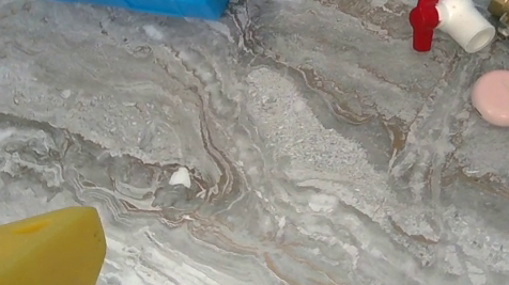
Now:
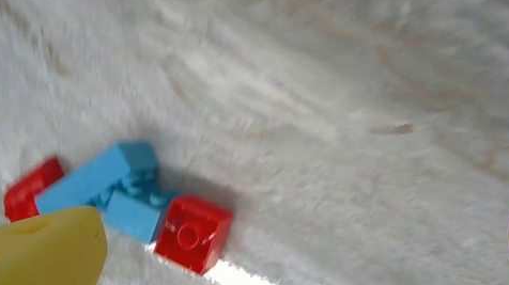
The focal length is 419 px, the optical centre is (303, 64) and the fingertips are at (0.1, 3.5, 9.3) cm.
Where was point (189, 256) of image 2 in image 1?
out of view
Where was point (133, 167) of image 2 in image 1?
out of view
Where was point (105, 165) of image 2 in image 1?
out of view
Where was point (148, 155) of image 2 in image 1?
out of view
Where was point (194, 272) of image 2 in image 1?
out of view
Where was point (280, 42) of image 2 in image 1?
[195, 258]
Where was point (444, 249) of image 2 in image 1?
out of view
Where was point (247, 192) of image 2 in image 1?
out of view
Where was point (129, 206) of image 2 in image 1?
out of view
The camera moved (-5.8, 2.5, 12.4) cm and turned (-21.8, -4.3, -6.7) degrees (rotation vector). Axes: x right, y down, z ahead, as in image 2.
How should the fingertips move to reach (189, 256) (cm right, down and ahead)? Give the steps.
Same point in image 1: out of view, so can't triangulate
Depth ≈ 22.7 cm
Right of the camera = (x − centre x) × depth ÷ focal length = (189 − 303) × 22.7 ÷ 419 = -6.2 cm
Down from the camera = (y − centre y) × depth ÷ focal length = (256 − 64) × 22.7 ÷ 419 = 10.4 cm
Offset = (right, down, depth) − fingertips = (-6.2, 10.4, 22.7) − (0.1, 3.5, 9.3) = (-6.3, 6.9, 13.4) cm
Between the fingers? no
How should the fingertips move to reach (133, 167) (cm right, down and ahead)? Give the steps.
Same point in image 1: out of view, so can't triangulate
Depth ≈ 23.8 cm
Right of the camera = (x − centre x) × depth ÷ focal length = (133 − 303) × 23.8 ÷ 419 = -9.7 cm
Down from the camera = (y − centre y) × depth ÷ focal length = (167 − 64) × 23.8 ÷ 419 = 5.9 cm
Offset = (right, down, depth) − fingertips = (-9.7, 5.9, 23.8) − (0.1, 3.5, 9.3) = (-9.8, 2.4, 14.5) cm
Between the fingers? no
